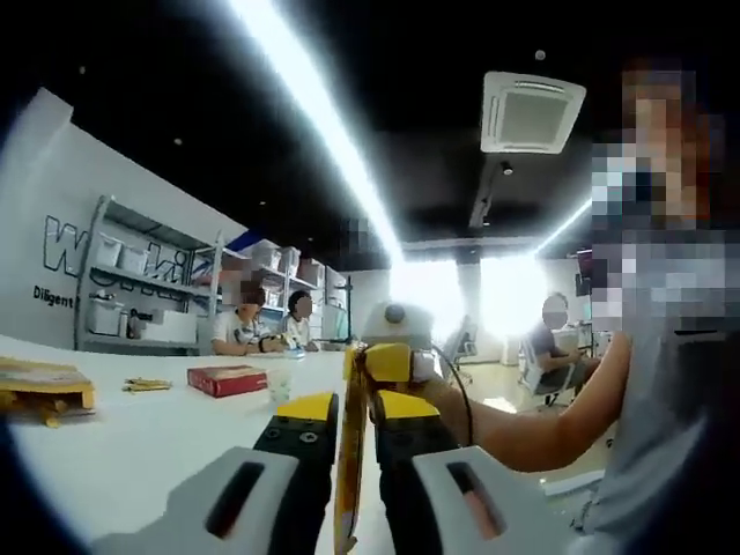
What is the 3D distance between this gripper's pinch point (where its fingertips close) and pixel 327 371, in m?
1.011

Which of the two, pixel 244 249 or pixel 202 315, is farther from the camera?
pixel 244 249

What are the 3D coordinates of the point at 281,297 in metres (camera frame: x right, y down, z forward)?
(-1.358, 0.272, 3.824)

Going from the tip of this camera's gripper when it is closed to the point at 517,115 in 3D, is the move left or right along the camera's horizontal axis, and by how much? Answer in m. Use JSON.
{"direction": "right", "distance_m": 1.254}

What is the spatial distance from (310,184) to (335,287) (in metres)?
1.641

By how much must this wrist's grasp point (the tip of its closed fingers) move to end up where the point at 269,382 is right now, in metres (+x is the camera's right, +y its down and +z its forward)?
(-0.225, 0.191, 0.395)

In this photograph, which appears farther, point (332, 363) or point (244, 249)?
point (244, 249)

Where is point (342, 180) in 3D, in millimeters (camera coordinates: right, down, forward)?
(-293, -1325, 3045)

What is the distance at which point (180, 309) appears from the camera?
2.364m

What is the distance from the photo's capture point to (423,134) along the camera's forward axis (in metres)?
2.207

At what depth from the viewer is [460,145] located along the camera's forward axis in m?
2.283

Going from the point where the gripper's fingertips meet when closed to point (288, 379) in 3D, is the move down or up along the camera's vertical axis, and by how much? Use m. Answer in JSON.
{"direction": "down", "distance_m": 0.187}

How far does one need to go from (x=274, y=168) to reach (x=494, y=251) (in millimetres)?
4572

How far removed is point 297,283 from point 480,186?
11.079 ft

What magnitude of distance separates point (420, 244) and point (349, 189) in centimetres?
241.7

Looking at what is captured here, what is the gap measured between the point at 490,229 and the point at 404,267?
206.7 cm

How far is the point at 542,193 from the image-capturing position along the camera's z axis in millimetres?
2791

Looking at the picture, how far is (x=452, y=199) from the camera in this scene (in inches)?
136.29

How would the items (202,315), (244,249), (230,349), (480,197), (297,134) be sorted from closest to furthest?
1. (230,349)
2. (297,134)
3. (202,315)
4. (480,197)
5. (244,249)

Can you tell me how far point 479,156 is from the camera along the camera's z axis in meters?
2.412

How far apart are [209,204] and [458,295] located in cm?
488.9

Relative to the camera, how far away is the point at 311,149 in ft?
7.959

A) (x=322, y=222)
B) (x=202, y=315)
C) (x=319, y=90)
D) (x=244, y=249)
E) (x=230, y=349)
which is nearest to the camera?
(x=230, y=349)

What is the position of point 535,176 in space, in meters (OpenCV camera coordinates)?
(2.294, -1.404, 2.459)

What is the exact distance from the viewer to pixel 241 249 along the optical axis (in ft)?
11.814

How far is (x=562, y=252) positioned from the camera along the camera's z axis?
13.858 ft
